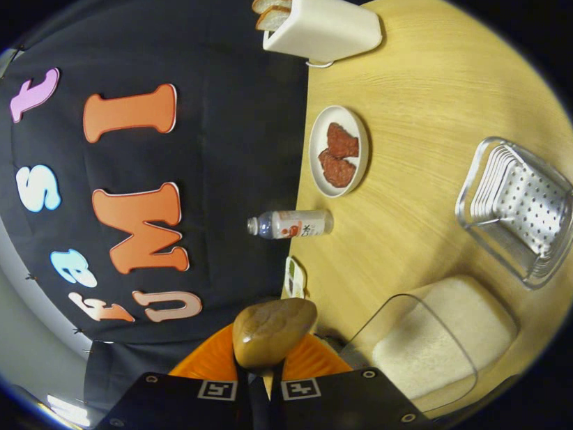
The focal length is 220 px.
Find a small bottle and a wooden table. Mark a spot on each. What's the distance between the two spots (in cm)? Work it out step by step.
Small bottle: at (289, 224), depth ≈ 49.0 cm
Wooden table: at (422, 104), depth ≈ 19.7 cm
Difference in the image plane ≈ 23.9 cm
Depth difference = 49.0 - 19.7 = 29.3 cm
Distance = sqrt(difference in the image plane^2 + depth difference^2) = sqrt(23.9^2 + 29.3^2) = 37.8 cm
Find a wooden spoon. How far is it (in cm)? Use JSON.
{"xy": [274, 330], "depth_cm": 8.8}
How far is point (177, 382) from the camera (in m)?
0.061
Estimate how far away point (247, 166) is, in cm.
69.8
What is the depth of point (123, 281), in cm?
82.9
